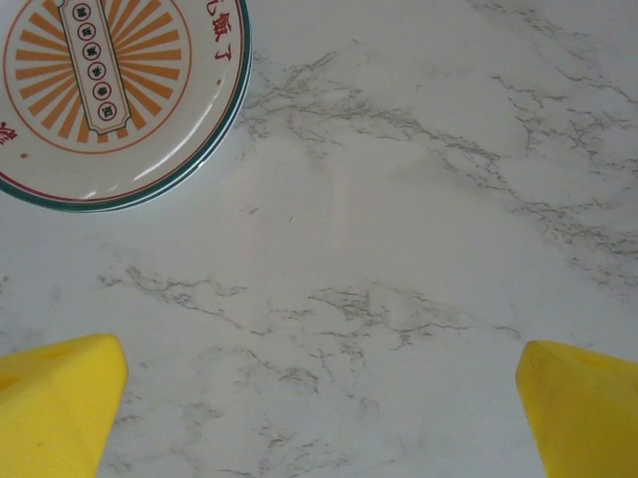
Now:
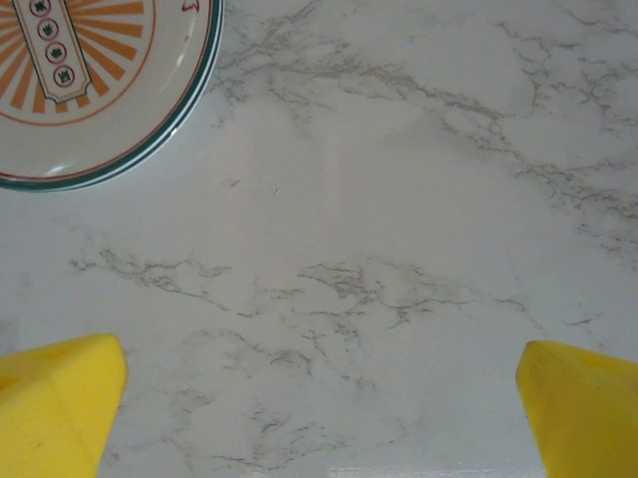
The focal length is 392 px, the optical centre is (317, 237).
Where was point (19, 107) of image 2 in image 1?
[65, 136]
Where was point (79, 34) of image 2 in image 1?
[123, 75]
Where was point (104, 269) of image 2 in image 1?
[129, 285]
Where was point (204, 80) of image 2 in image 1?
[233, 118]
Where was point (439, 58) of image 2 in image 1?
[442, 105]
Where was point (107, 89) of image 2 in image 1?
[144, 123]
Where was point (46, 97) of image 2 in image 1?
[90, 128]
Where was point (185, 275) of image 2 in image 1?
[204, 293]
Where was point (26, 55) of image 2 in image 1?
[75, 92]
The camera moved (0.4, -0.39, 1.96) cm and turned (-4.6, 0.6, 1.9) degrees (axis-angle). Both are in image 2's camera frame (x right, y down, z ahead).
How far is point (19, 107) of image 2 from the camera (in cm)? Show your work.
Same point in image 1: (65, 136)
Lens distortion: small
Corrected for the turn = (65, 136) rotated by (4.6, -0.6, -1.9) degrees = (49, 110)
Shift in x = 49 - 19 = 30 px
Pixels from centre = 49 - 317 = -268 px
Depth = (focal length · move right - pixels from centre · move ahead) / shift = (392 · 0.4 - (-268) · 1.96) / 30 = (156.8 - (-525.28)) / 30 = 682.08 / 30 = 22.7 cm
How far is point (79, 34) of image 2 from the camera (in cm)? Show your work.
Same point in image 1: (123, 75)
Lens distortion: small
Corrected for the turn = (123, 75) rotated by (4.6, -0.6, -1.9) degrees = (104, 43)
Shift in x = 104 - 79 = 25 px
Pixels from centre = 104 - 317 = -213 px
Depth = (focal length · move right - pixels from centre · move ahead) / shift = (392 · 0.4 - (-213) · 1.96) / 25 = (156.8 - (-417.48)) / 25 = 574.28 / 25 = 23.0 cm
